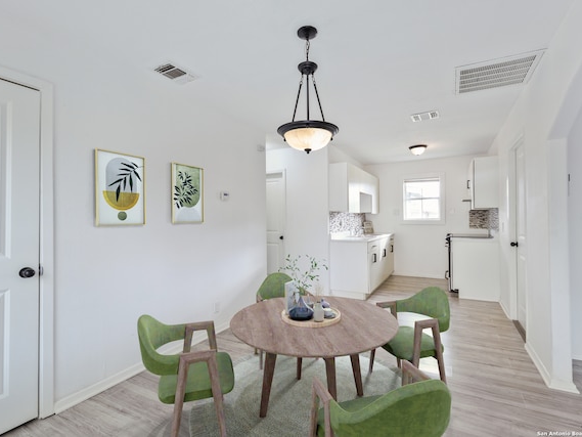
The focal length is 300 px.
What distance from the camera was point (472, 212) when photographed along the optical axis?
5.85 meters

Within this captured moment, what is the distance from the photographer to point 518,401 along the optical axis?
201 cm

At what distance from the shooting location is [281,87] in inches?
111

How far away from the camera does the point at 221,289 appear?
11.2 feet

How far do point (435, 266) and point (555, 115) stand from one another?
4698 millimetres

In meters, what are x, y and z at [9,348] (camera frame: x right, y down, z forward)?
(-1.69, 0.78, 1.83)

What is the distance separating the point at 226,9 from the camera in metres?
1.79

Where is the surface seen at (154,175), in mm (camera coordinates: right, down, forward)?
(-1216, -385, 2705)

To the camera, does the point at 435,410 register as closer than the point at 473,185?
Yes

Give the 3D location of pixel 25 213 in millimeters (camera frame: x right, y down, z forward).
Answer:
(-1650, -32, 1894)

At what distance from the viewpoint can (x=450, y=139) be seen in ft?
15.2

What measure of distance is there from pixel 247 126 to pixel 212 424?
126 inches

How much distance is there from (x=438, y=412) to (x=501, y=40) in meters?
2.39

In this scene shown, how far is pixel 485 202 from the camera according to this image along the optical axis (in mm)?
4398

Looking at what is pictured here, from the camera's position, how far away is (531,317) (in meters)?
2.70

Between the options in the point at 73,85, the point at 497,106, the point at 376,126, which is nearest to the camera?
the point at 73,85

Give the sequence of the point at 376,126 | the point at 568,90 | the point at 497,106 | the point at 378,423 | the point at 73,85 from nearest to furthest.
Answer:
the point at 378,423 < the point at 568,90 < the point at 73,85 < the point at 497,106 < the point at 376,126

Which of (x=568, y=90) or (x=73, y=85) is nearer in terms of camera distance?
(x=568, y=90)

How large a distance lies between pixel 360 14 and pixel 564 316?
8.24ft

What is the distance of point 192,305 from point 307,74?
2.40 m

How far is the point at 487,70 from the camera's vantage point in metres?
2.49

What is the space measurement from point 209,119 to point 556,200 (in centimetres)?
321

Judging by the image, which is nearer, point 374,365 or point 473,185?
point 374,365
